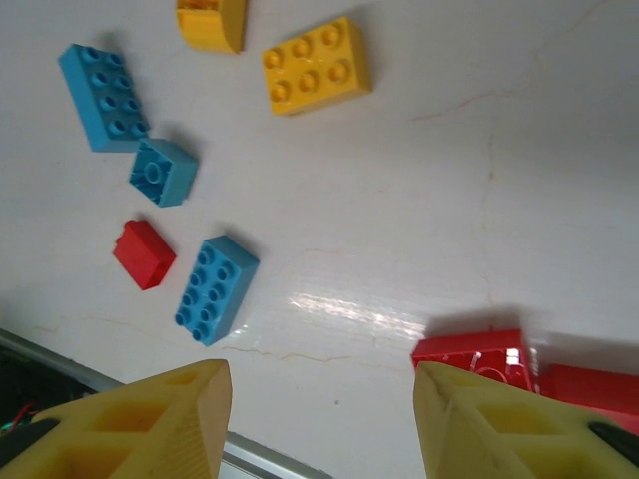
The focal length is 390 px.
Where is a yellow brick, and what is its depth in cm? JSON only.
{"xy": [318, 69], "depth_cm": 18.2}
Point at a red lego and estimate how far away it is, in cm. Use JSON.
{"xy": [141, 251], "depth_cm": 26.6}
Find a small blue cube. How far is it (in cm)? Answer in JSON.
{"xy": [163, 174], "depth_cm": 23.9}
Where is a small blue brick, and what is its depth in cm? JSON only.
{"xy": [98, 80], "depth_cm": 23.9}
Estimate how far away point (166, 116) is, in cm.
25.5
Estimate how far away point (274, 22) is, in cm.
20.9
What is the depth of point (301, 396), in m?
0.245
